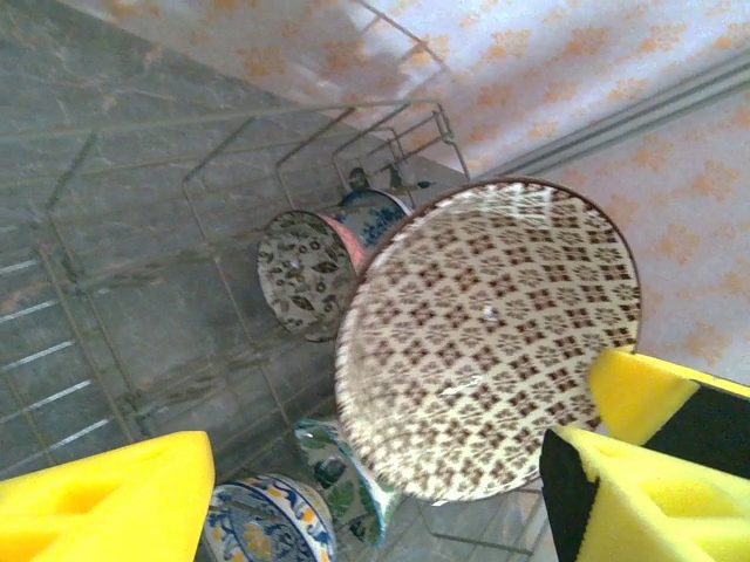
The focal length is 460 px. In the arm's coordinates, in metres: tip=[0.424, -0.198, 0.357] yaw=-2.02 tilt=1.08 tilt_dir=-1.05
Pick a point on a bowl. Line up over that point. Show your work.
Bowl: pixel (492, 340)
Spot straight below the gripper: (23, 457)
Offset right in the image ~ 0.105 m
Offset up in the image ~ 0.047 m
Image right, in the arm's axes = (cos(yaw), sin(yaw)) = (cos(-2.02), sin(-2.02)) = (-0.434, -0.901)
Image up, in the arm's axes = (-sin(yaw), cos(yaw)) = (0.901, -0.434)
Move = offset right * image right + offset up * image up = 0.105 * (-0.434, -0.901) + 0.047 * (0.901, -0.434) = (-0.003, -0.115) m
Target = tip + move = (0.424, -0.198) + (-0.003, -0.115) = (0.421, -0.313) m
Length of the move = sqrt((-0.003)**2 + (-0.115)**2) = 0.115 m
Already lined up (within 0.02 m)? 0.115 >= 0.02, so no
